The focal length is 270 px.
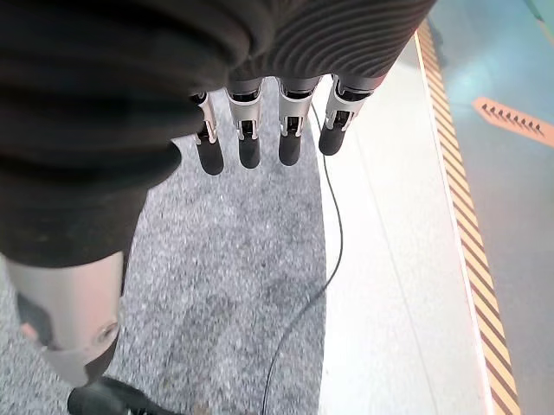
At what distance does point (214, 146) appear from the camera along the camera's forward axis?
16.5 centimetres

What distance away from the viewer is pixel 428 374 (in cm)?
61.2

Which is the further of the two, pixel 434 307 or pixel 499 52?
pixel 499 52

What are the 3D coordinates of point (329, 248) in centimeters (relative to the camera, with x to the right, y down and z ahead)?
(15.8, 6.6, 67.7)

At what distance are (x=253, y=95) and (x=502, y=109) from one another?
5.131ft

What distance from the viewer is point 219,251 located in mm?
588

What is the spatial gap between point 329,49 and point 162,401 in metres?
0.538

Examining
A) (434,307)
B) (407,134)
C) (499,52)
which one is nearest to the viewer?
(434,307)

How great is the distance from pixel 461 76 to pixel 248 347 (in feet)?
4.877

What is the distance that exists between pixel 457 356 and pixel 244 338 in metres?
0.520

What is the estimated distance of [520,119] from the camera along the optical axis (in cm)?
120.4

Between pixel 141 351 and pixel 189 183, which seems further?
pixel 189 183

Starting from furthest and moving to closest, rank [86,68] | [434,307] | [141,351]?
[434,307] > [141,351] > [86,68]

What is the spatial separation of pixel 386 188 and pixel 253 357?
614mm

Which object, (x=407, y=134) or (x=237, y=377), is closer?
(x=237, y=377)

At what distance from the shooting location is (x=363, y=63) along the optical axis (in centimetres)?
9.7

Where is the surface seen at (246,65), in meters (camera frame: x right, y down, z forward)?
(-0.007, -0.055, 0.096)

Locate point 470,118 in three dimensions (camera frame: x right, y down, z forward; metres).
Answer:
(0.830, -0.426, 1.111)

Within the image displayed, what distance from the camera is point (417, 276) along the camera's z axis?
0.722 meters

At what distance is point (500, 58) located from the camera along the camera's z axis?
1.439 metres

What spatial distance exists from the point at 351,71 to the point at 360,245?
66.0 centimetres

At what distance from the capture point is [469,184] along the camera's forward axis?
93.2cm

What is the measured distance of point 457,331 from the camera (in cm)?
68.2
